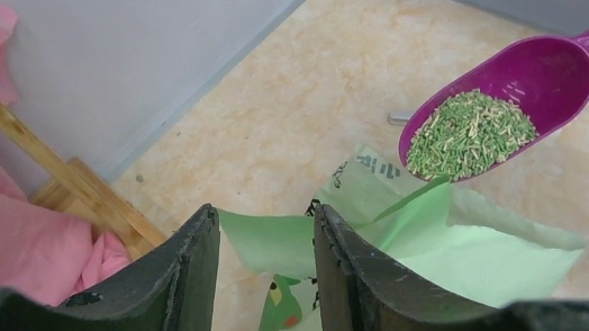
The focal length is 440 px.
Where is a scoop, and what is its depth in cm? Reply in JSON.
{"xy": [546, 73], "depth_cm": 26.9}
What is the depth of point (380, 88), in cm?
63.8
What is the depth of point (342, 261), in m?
0.10
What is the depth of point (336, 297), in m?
0.10
